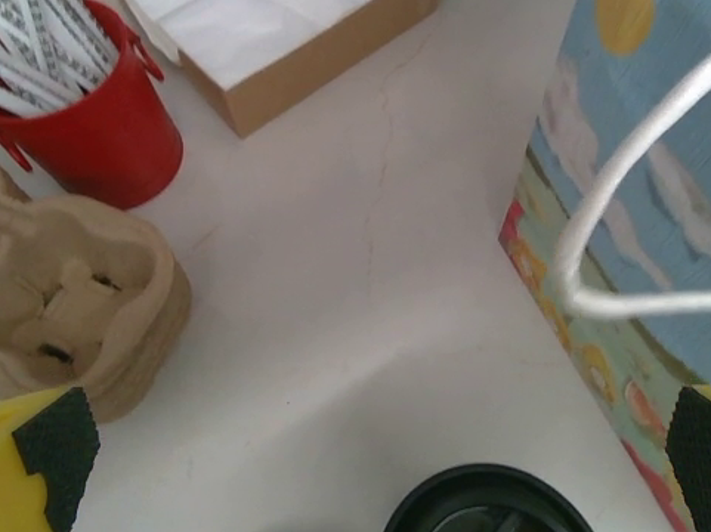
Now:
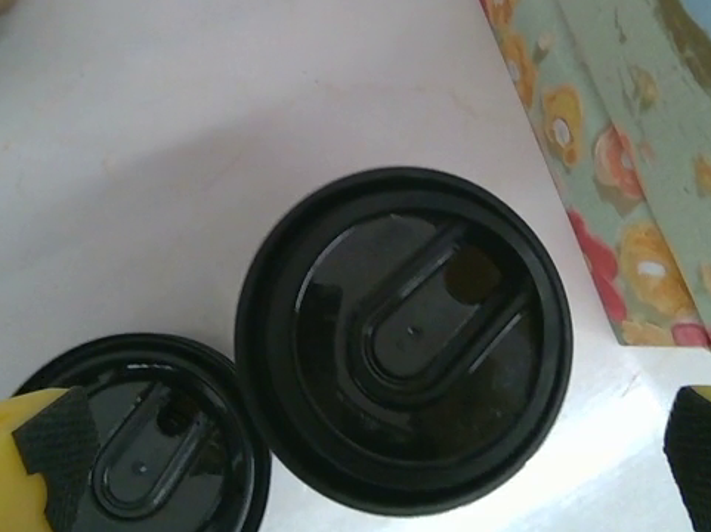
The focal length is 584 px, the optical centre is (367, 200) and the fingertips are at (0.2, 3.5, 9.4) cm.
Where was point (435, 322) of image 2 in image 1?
out of view
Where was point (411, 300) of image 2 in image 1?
out of view
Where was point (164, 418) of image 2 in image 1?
out of view
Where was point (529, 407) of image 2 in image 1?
out of view
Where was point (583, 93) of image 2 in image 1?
[605, 352]
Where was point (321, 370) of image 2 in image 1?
out of view
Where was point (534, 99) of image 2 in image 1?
[572, 347]
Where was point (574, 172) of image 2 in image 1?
[615, 409]
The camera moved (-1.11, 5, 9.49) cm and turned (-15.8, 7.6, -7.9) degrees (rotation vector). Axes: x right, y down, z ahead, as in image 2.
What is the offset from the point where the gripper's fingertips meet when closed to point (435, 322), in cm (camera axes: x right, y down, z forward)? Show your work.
Match in image 1: out of view, so can't triangulate
Depth by eye ≈ 14.2 cm
Right of the camera = (x − centre x) × depth / focal length = (435 − 367) × 14.2 / 584 = 1.7 cm
Down from the camera = (y − centre y) × depth / focal length = (322 − 200) × 14.2 / 584 = 3.0 cm
From the fingertips = (right, down, depth) − fingertips = (1.7, 3.0, 14.2) − (0.2, 3.5, 9.4) = (1.5, -0.5, 4.8) cm
Would the fingertips close on that exact spot? no
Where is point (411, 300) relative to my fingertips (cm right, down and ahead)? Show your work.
Match in image 1: out of view, so can't triangulate
Depth by eye ≈ 14.2 cm
Right of the camera = (x − centre x) × depth / focal length = (411 − 367) × 14.2 / 584 = 1.1 cm
Down from the camera = (y − centre y) × depth / focal length = (300 − 200) × 14.2 / 584 = 2.4 cm
From the fingertips = (right, down, depth) − fingertips = (1.1, 2.4, 14.2) − (0.2, 3.5, 9.4) = (0.9, -1.1, 4.8) cm
Would the fingertips close on that exact spot? no
